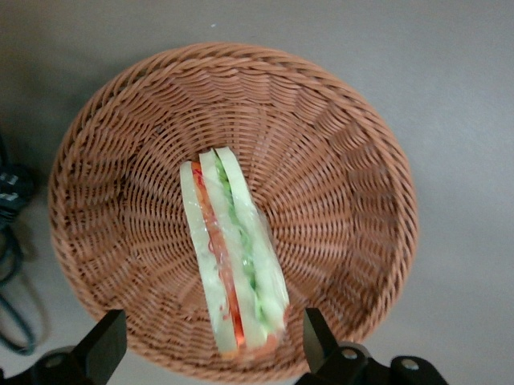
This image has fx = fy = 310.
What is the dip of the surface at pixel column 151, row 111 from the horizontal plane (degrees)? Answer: 61°
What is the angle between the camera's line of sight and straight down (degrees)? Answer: 16°
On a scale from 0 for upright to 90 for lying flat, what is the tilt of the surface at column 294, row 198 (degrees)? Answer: 83°
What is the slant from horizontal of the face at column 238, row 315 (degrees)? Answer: 16°
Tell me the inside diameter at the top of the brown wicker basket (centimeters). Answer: 26.6 centimetres
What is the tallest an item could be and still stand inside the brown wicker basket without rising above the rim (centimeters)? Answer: 4.5 centimetres
